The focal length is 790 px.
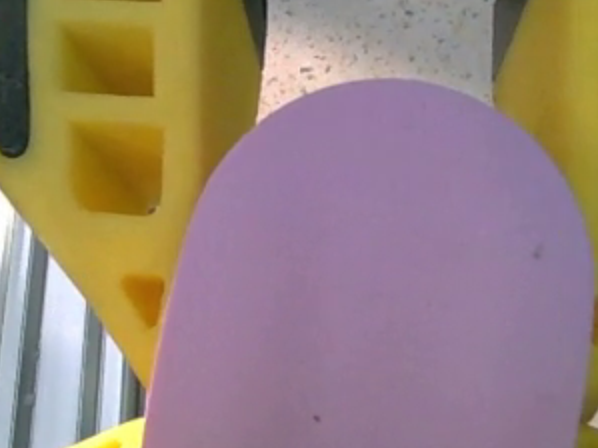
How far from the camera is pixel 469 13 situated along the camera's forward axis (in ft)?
1.13

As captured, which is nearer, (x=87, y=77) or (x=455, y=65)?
(x=87, y=77)

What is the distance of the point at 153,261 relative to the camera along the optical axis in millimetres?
88

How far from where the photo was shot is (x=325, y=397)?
0.07 metres

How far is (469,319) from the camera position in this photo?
0.07m

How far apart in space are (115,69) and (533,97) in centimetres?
5.2

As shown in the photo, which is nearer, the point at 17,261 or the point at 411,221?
the point at 411,221

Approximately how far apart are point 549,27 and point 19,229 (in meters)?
0.31

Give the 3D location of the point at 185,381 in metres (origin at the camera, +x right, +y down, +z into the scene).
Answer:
(-0.010, 0.014, 0.074)

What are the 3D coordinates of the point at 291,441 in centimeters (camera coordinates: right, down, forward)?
(-0.1, 2.0, 7.2)

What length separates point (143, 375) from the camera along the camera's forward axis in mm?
91

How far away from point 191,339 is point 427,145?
29 mm

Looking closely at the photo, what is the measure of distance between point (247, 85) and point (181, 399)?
0.05m

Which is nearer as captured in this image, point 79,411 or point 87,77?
point 87,77

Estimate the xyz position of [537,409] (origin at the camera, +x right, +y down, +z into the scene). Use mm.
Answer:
(22, 17, 71)

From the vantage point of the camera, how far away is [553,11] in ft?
0.30

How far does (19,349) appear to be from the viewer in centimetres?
34.4

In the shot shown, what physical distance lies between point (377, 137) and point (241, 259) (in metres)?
0.02

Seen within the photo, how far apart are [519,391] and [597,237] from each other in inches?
0.89

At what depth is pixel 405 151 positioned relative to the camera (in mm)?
73

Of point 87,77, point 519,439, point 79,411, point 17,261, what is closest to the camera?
point 519,439

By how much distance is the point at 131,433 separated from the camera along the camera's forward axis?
3.46 inches

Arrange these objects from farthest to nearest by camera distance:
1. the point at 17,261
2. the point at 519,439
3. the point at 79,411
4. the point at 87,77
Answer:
the point at 17,261 → the point at 79,411 → the point at 87,77 → the point at 519,439
